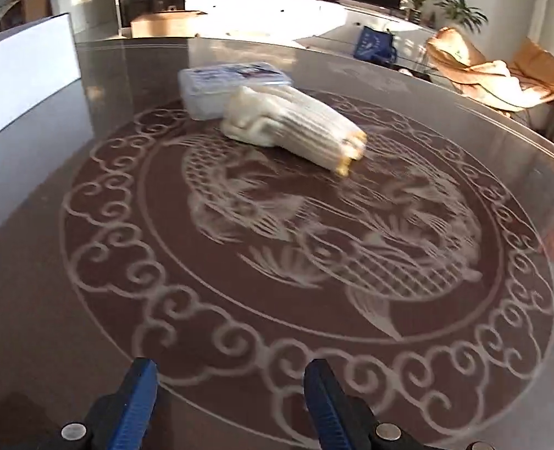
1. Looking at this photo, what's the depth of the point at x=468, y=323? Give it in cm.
15.0
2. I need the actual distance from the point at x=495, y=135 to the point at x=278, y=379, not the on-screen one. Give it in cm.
39.9
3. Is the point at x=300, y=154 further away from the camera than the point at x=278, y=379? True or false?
True
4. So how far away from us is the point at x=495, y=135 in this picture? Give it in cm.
34.9
